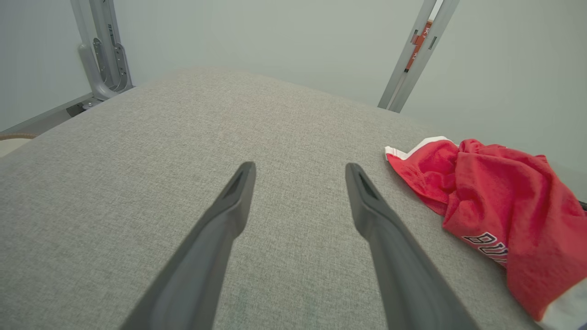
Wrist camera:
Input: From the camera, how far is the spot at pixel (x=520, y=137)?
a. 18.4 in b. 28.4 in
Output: b
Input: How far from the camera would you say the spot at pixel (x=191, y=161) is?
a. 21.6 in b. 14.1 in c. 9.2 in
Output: c
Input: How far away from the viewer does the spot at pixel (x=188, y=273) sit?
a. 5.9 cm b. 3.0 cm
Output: a
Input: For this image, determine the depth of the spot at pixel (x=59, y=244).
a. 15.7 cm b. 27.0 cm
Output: a
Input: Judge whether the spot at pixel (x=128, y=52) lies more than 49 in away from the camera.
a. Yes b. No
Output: b
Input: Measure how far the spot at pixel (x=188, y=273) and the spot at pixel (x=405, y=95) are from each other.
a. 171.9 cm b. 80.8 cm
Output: b
